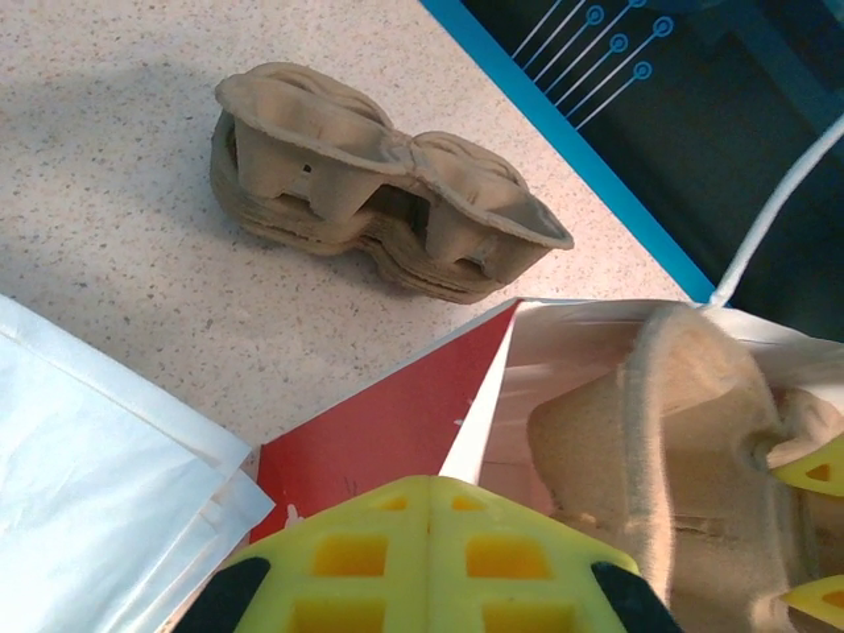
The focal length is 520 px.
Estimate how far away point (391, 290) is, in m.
0.402
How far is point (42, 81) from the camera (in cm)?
33.2
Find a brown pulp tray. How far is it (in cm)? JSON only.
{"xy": [314, 170], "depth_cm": 25.9}
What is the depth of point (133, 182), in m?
0.338
